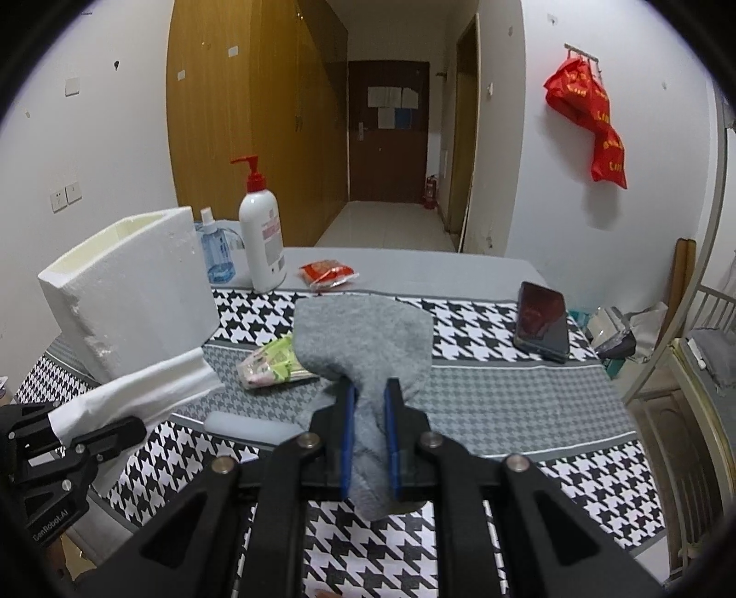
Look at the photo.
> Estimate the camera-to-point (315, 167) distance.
Approximately 2.185 metres.
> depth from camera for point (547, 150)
Roughly 0.897 metres from the viewpoint.
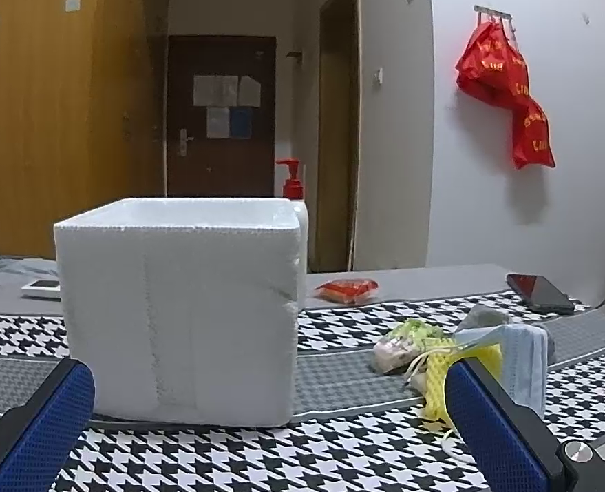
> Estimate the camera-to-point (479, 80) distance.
Approximately 1.409 metres.
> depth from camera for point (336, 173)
Roughly 3.036 metres from the viewpoint.
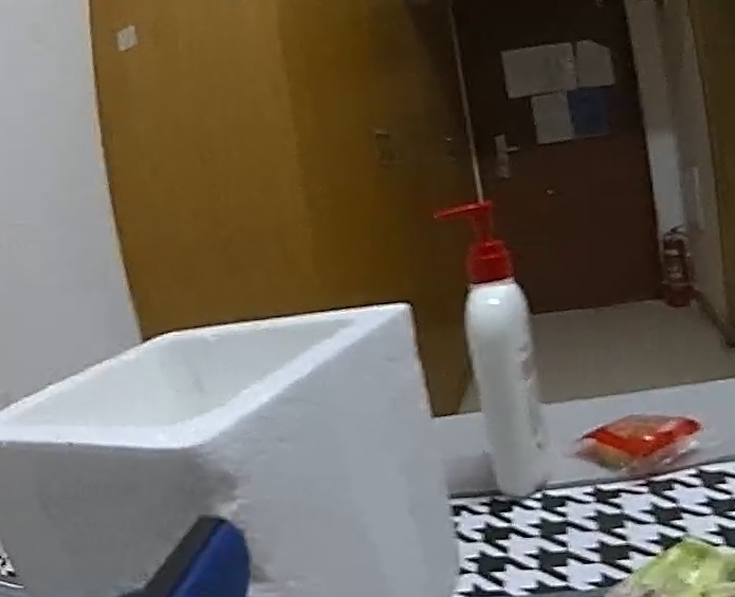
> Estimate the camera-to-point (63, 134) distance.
Approximately 1.517 metres.
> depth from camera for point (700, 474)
Roughly 0.376 metres from the viewpoint.
